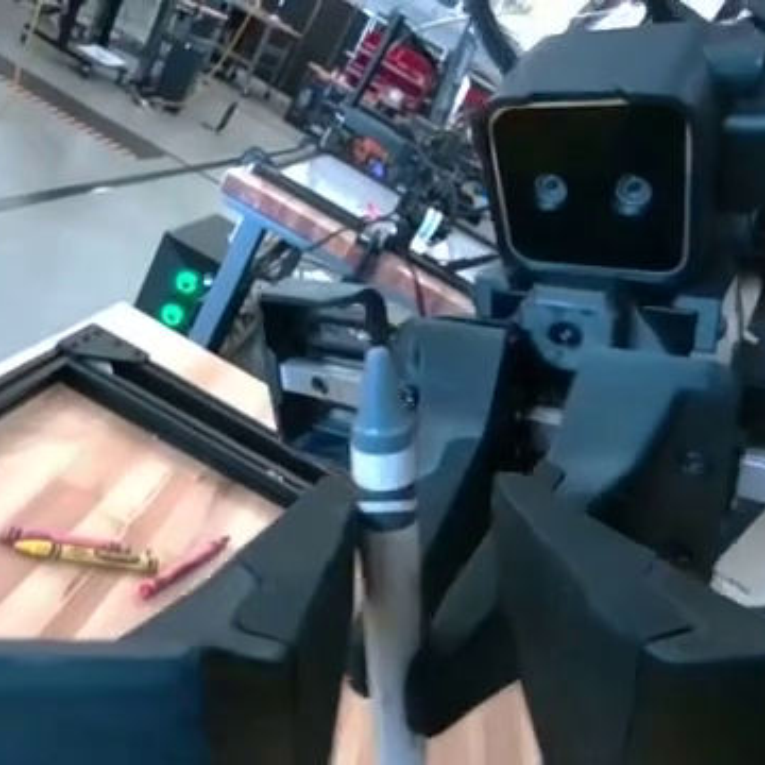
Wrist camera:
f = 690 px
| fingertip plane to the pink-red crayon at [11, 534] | 27 cm |
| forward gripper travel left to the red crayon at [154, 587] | 27 cm |
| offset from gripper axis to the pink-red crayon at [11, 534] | left by 23 cm and down by 17 cm |
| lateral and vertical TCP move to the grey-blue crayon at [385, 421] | left by 1 cm and up by 2 cm |
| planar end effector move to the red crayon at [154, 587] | left by 15 cm and down by 22 cm |
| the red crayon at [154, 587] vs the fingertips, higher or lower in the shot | lower |
